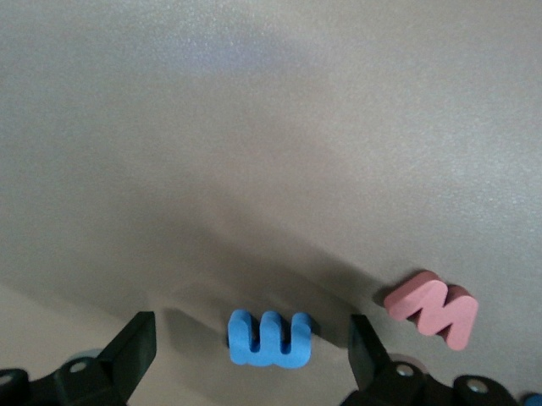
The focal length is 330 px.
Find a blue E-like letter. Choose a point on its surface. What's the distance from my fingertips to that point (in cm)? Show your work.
Where the fingertips would meet: at (253, 330), depth ≈ 16.4 cm
Blue E-like letter: at (269, 339), depth ≈ 14.4 cm
Forward = object depth - fingertip depth = 14.4 - 16.4 = -2.0 cm
Right of the fingertips ≈ 0.9 cm
Down from the fingertips ≈ -0.4 cm
Distance = sqrt(forward^2 + right^2 + down^2) = sqrt((-2.0)^2 + 0.9^2 + (-0.4)^2) = 2.2 cm
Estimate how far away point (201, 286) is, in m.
0.149
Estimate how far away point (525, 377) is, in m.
0.143
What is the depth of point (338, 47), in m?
0.117
